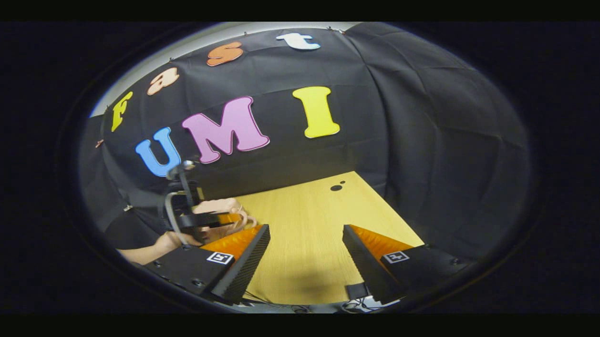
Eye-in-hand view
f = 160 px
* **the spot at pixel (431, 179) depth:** 23.3 in
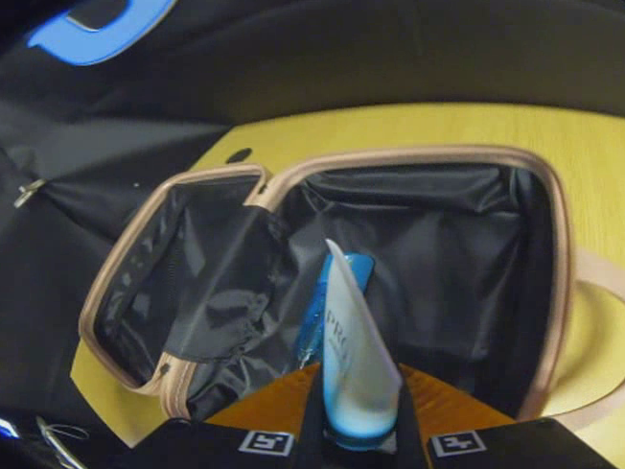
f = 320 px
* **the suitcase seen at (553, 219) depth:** 5.1 in
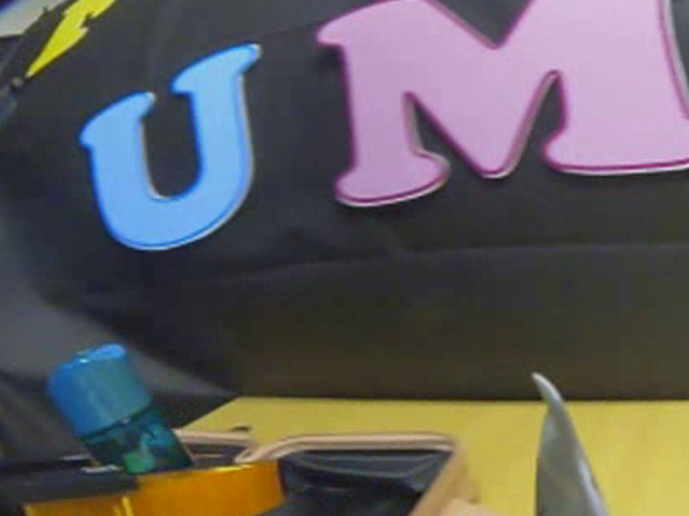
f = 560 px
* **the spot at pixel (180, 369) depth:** 31.4 in
